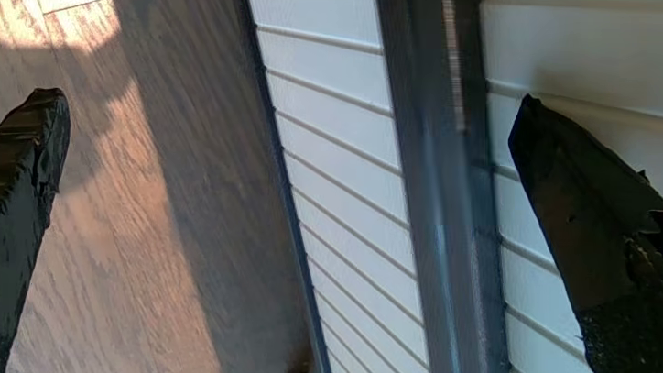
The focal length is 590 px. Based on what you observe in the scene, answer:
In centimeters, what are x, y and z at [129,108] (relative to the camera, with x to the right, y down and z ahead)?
(-13.2, -5.1, 37.0)

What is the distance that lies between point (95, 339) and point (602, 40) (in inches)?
15.38

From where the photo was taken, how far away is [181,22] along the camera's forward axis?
36.9cm

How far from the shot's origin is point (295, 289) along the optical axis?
0.480 m

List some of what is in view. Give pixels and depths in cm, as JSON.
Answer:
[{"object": "bar", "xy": [429, 136], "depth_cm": 15.5}]

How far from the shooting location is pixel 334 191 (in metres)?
0.257

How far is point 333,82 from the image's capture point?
0.217 meters

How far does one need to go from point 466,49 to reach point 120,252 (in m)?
0.323

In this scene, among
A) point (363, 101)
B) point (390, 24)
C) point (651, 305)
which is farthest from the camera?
point (363, 101)

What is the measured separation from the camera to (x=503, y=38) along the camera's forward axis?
136mm

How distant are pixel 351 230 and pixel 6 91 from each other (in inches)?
9.05

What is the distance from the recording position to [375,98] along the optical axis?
0.192m

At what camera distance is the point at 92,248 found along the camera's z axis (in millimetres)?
387

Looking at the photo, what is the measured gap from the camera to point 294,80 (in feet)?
0.832

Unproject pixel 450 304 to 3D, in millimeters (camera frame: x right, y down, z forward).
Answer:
(33, 34, 179)

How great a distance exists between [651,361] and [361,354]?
0.219 meters

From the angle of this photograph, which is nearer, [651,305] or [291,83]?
[651,305]

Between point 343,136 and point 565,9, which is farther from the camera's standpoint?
point 343,136
